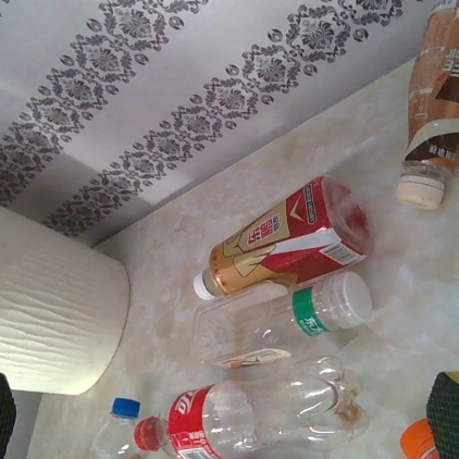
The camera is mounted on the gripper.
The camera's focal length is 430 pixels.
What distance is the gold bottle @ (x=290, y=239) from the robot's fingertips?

0.258 meters

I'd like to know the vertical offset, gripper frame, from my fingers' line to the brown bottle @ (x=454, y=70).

up by 0.045 meters

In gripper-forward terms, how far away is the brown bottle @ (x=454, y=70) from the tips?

0.252 meters

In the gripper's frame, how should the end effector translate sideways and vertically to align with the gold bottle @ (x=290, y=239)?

right by 0.057 meters and down by 0.082 meters

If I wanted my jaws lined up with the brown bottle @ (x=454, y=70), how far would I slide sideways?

right by 0.167 meters

